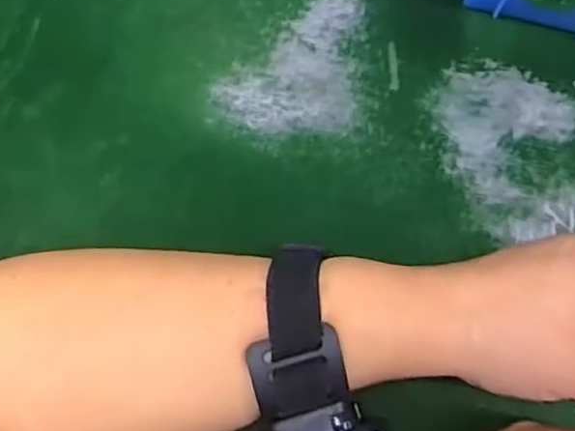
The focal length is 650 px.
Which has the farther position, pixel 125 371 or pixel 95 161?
pixel 95 161

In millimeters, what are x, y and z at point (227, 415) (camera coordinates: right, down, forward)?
(-22, 72, 255)

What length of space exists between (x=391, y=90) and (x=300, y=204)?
7.9 cm

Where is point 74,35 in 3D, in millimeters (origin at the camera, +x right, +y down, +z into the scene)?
(-118, -100, 351)

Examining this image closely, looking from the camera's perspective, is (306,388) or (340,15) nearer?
(306,388)

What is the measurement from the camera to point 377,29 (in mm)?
347

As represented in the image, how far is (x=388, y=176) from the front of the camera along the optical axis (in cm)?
33.2

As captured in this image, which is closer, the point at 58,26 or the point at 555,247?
the point at 555,247

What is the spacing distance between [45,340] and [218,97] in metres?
0.15

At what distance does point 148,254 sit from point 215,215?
6.3cm

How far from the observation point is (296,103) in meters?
0.34

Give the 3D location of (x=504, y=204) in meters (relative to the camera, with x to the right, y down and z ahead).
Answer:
(0.110, -0.006, 0.326)

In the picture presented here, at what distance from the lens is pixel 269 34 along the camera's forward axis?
13.75 inches

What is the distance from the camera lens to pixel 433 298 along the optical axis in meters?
0.26

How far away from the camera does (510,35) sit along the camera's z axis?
0.35 meters

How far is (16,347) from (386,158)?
189 millimetres

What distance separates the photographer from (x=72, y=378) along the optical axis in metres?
0.25

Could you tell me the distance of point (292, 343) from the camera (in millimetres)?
255

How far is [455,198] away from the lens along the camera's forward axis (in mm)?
329

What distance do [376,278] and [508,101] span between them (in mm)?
138

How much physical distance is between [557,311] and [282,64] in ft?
0.61
